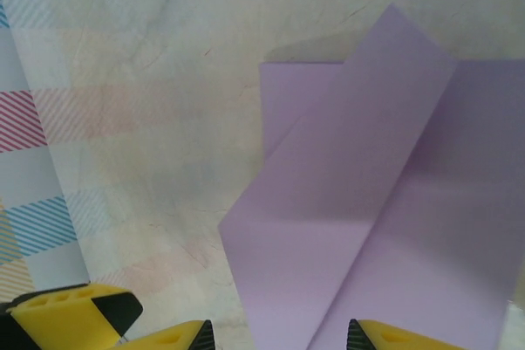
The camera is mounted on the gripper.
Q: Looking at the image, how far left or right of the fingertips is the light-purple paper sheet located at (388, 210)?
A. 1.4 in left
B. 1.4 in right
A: B
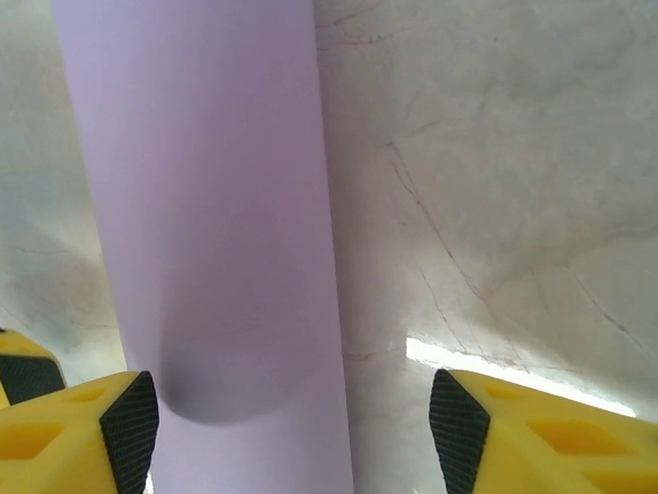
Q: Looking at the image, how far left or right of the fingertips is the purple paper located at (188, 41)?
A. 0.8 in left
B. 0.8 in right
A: A
